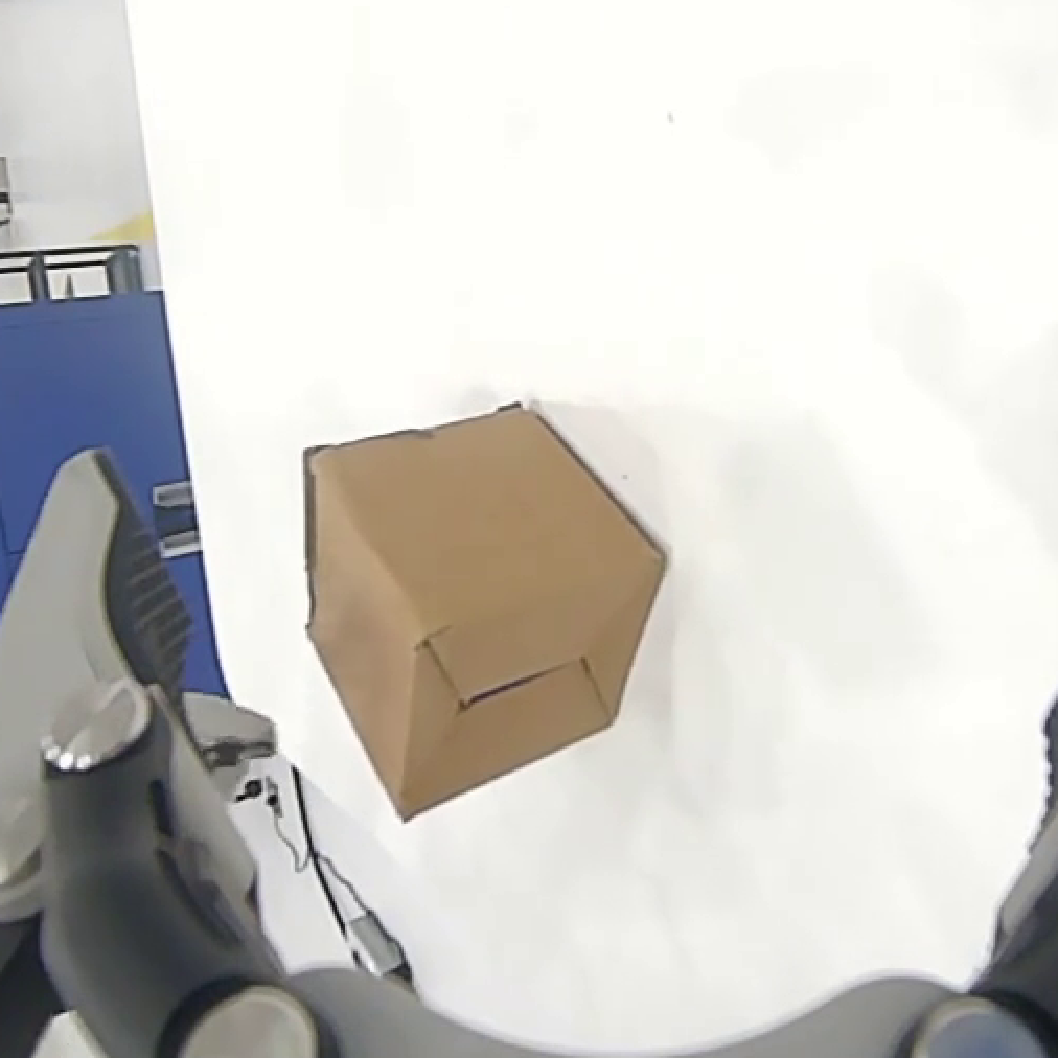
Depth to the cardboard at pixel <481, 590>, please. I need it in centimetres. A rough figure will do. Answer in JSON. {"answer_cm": 28}
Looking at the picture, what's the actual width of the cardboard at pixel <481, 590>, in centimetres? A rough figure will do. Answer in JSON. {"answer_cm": 11}
